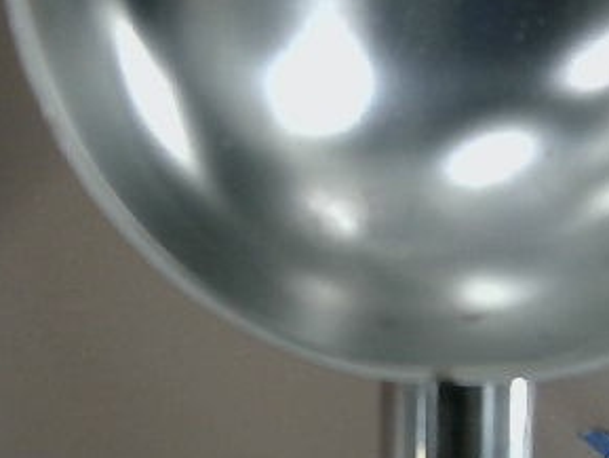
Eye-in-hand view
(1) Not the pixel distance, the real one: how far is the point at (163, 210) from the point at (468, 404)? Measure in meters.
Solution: 0.045 m
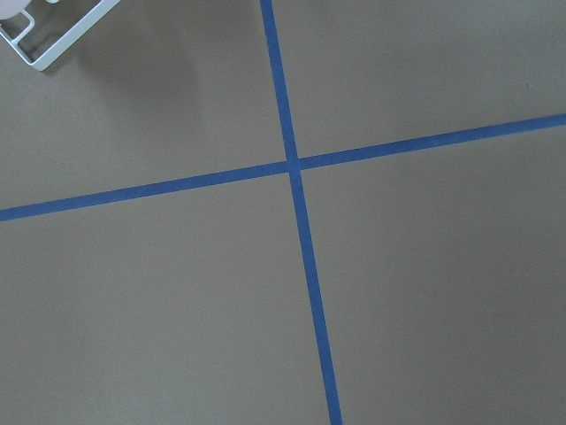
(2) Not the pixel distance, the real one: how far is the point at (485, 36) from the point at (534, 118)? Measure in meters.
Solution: 0.078 m
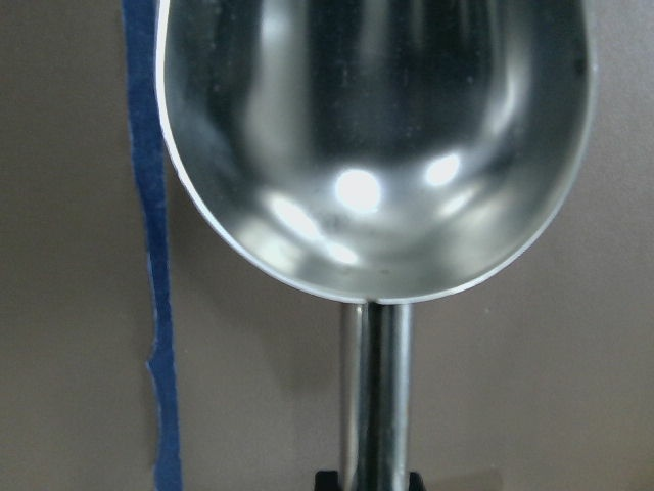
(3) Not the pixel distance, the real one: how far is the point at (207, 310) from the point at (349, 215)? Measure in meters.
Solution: 0.068 m
